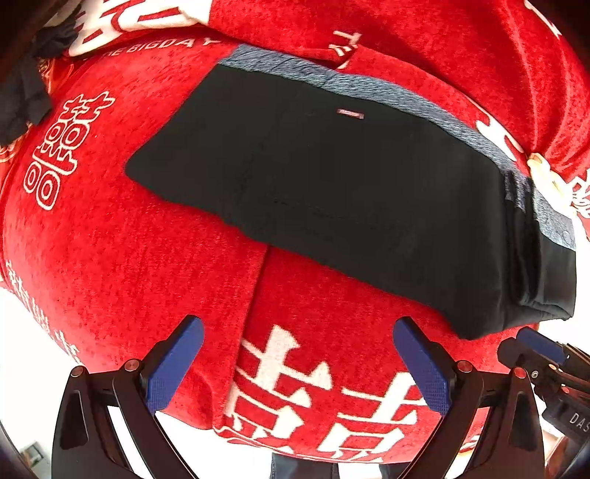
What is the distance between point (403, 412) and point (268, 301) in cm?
15.6

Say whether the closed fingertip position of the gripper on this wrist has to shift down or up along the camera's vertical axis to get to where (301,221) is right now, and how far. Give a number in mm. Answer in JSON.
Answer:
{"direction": "up", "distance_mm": 55}

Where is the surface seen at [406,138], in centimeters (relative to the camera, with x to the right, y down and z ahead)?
(9.5, -9.7, 16.2)

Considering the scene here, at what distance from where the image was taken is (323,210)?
0.16 meters

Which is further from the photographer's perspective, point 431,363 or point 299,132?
point 299,132

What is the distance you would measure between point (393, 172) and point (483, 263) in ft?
0.37

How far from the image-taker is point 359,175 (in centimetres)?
16.4

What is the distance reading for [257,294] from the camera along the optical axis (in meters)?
0.17

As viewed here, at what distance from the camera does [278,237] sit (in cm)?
15.2

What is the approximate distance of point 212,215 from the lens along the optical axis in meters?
0.16

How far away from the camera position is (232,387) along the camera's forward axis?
16.0cm

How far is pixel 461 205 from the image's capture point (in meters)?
0.16

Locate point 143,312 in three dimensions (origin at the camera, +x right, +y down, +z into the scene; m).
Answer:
(-0.121, 0.049, 0.146)

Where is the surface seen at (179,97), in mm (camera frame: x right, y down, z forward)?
(-118, -155, 168)

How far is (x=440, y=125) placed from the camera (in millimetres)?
158

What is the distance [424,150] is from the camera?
162 millimetres

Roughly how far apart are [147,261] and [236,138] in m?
0.12

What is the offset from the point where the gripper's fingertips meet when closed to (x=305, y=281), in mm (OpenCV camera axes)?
(7, -13, 33)

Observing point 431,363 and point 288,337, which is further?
point 288,337

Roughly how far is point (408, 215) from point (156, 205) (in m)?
0.20

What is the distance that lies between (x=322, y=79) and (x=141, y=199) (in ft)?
0.61

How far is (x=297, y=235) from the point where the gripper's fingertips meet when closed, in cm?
5.0

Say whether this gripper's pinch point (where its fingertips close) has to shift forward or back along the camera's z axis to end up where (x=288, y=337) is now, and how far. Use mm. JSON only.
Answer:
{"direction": "forward", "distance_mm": 26}

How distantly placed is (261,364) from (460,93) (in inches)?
15.24
